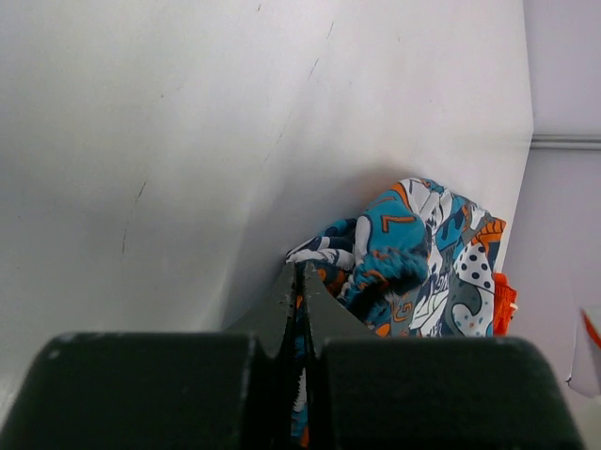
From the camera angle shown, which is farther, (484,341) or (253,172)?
(253,172)

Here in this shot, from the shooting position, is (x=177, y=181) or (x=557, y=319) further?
(x=557, y=319)

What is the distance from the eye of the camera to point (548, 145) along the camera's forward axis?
0.85 metres

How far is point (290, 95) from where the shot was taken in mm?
173

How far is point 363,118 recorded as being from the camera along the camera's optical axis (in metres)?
0.23

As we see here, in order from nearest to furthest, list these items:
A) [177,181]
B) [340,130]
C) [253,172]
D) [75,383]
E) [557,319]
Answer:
[75,383] < [177,181] < [253,172] < [340,130] < [557,319]

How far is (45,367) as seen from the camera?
0.105 ft

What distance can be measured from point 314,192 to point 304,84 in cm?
5.6

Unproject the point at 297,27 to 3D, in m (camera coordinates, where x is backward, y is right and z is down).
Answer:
(-0.169, -0.001, -0.092)

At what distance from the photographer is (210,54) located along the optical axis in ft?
0.44

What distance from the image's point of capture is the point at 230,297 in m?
0.16

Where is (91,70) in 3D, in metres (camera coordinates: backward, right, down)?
(-0.105, -0.060, -0.045)

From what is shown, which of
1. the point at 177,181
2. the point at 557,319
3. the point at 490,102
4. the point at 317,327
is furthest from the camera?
the point at 557,319

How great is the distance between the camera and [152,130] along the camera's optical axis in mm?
123

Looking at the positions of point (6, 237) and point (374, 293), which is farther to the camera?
point (374, 293)

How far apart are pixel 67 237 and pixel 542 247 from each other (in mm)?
925

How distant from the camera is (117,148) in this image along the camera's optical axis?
0.376ft

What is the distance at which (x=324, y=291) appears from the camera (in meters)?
0.11

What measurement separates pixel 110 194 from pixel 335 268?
4.03 inches

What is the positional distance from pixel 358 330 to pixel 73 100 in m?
0.10

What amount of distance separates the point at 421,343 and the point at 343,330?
50mm

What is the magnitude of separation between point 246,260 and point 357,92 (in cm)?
12.4

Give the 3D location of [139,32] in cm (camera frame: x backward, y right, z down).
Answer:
(-11.4, -5.0, -6.0)
